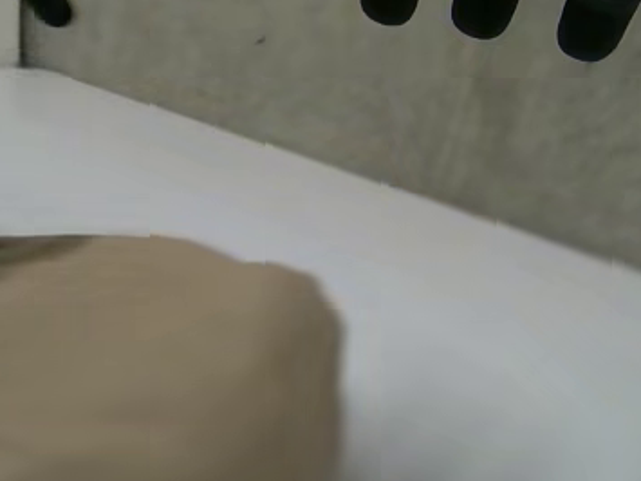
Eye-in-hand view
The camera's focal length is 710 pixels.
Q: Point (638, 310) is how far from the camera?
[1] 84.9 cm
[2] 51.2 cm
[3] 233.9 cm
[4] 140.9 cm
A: [2]
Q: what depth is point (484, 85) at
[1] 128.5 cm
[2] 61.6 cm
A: [2]
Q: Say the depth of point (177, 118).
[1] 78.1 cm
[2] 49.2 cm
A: [1]
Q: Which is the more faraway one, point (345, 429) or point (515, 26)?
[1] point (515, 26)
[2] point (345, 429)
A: [1]
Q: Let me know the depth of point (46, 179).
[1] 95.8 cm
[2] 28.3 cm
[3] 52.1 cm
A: [3]
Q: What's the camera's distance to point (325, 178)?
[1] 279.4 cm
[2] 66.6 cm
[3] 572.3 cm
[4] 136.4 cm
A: [2]
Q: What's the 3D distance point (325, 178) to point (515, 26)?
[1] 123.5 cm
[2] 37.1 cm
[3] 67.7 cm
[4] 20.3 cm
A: [4]
